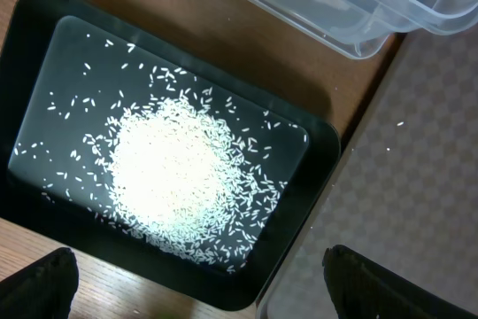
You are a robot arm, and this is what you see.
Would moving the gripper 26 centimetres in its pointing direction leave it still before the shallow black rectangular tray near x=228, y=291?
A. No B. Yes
A.
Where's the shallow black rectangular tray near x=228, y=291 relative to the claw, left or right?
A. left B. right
B.
